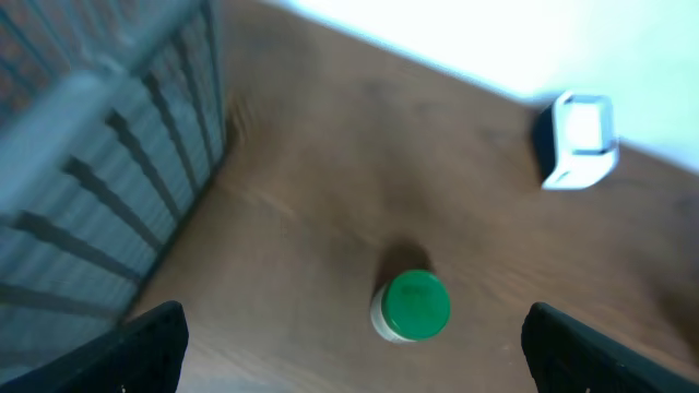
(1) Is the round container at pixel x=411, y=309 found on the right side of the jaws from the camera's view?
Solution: yes
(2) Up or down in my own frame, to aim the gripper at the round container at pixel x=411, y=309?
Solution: down
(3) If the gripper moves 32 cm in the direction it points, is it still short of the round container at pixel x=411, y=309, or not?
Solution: no
